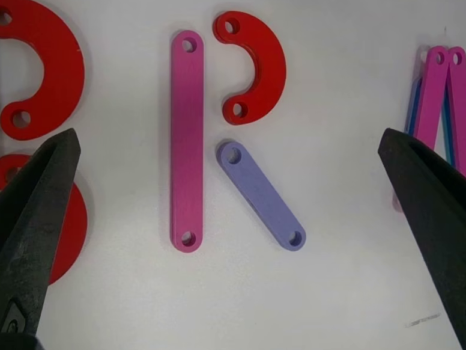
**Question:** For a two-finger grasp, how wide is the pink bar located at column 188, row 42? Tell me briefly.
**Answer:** 1.9 centimeters, roughly.

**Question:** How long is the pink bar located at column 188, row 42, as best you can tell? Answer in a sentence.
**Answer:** I'd guess 12.9 centimeters.

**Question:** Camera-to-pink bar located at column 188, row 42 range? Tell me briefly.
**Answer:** Depth: 23.0 centimeters.

